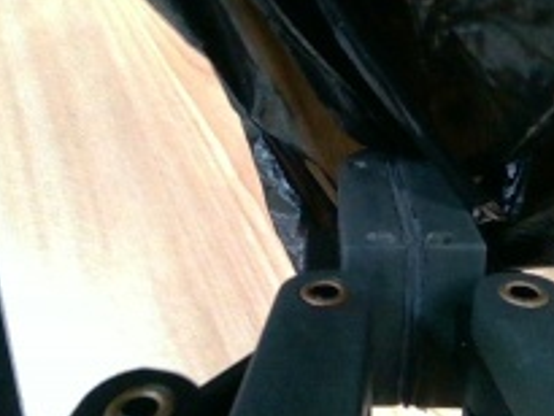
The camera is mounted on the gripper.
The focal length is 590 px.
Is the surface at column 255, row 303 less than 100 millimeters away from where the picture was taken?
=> No.
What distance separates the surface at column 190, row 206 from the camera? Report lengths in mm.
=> In this image, the depth of the surface at column 190, row 206 is roughly 213 millimeters.
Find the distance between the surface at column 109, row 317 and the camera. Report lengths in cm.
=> Relative to the camera, the surface at column 109, row 317 sits at a depth of 19.6 centimeters.
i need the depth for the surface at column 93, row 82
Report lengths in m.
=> Along the camera's viewing axis, the surface at column 93, row 82 is 0.255 meters out.
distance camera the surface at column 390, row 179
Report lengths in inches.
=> The estimated depth of the surface at column 390, row 179 from the camera is 3.6 inches.
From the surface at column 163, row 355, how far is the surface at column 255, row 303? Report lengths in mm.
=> The distance of the surface at column 163, row 355 from the surface at column 255, row 303 is about 31 millimeters.
